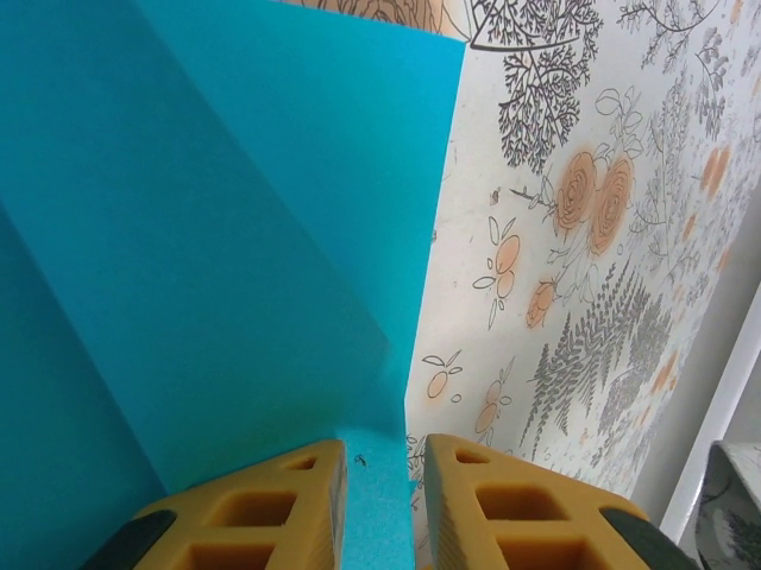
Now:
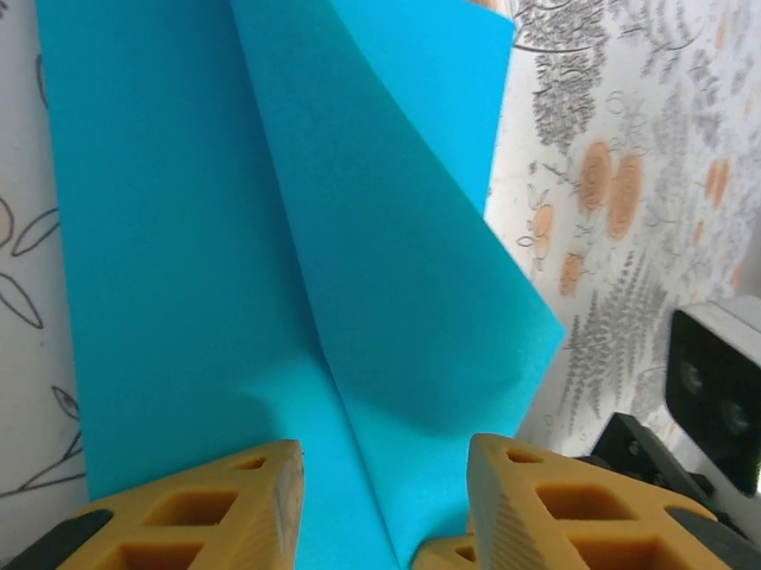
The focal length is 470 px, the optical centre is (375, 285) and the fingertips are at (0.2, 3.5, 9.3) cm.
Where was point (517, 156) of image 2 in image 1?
[475, 186]
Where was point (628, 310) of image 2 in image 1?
[606, 323]
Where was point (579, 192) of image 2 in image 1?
[555, 213]
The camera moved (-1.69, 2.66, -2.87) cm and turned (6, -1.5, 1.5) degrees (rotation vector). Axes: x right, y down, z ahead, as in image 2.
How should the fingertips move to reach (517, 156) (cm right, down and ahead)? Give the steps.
Match in image 1: (475, 186)
Lens distortion: small
With the camera's turn undone = (475, 186) rotated by (-6, 1.5, -1.5) degrees = (484, 233)
Disparity in y = 233 - 156 = 77 px
Pixels from centre = 233 - 285 = -52 px
Depth = (focal length · move down - pixels from centre · move ahead) / disparity = (470 · 2.66 - (-52) · (-2.87)) / 77 = (1250.2 - 149.24) / 77 = 1100.96 / 77 = 14.3 cm
Right of the camera = (x - centre x) · depth / focal length = (517 - 375) · 14.3 / 470 = 4.3 cm
Down from the camera = (y - centre y) · depth / focal length = (156 - 285) · 14.3 / 470 = -3.9 cm
From the fingertips = (right, down, depth) - fingertips = (4.3, -3.9, 14.3) - (0.2, 3.5, 9.3) = (4.1, -7.4, 5.0) cm
Between the fingers? no
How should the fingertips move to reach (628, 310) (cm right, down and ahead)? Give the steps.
Match in image 1: (606, 323)
Lens distortion: small
With the camera's turn undone = (606, 323) rotated by (-6, 1.5, -1.5) degrees = (626, 368)
Disparity in y = 368 - 310 = 58 px
Pixels from centre = 368 - 285 = 83 px
Depth = (focal length · move down - pixels from centre · move ahead) / disparity = (470 · 2.66 - 83 · (-2.87)) / 58 = (1250.2 - (-238.21)) / 58 = 1488.41 / 58 = 25.7 cm
Right of the camera ≈ 14.0 cm
Down from the camera ≈ 1.4 cm
From the fingertips = (right, down, depth) - fingertips = (14.0, 1.4, 25.7) - (0.2, 3.5, 9.3) = (13.8, -2.1, 16.4) cm
Between the fingers? no
